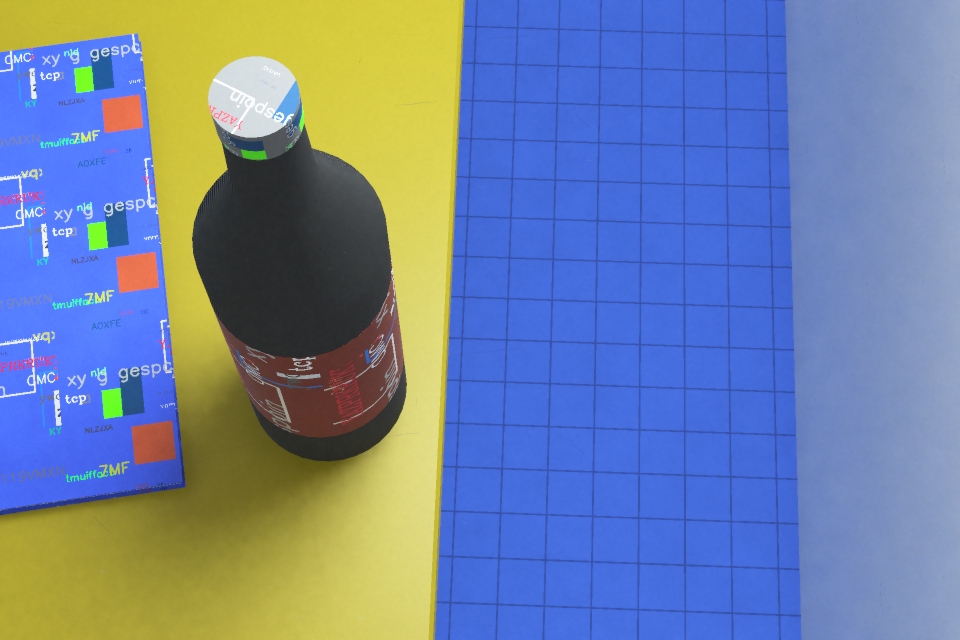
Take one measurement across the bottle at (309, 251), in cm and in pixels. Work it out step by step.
Actual size ≈ 7.3 cm
Edges: (207, 292), (385, 222)
Apparent size = √((385 - 207)² + (292 - 222)²) = 191 px
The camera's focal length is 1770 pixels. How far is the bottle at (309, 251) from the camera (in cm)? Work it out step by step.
Distance from the camera = focal length × actual size / apparent size = 1770 × 7.3 / 191 = 67.6 cm
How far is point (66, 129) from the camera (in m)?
0.904
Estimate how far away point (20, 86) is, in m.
0.913
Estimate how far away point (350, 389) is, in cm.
76.4
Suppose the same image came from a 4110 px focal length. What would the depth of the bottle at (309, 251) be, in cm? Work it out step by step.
Distance from the camera = focal length × actual size / apparent size = 4110 × 7.3 / 191 = 157.1 cm
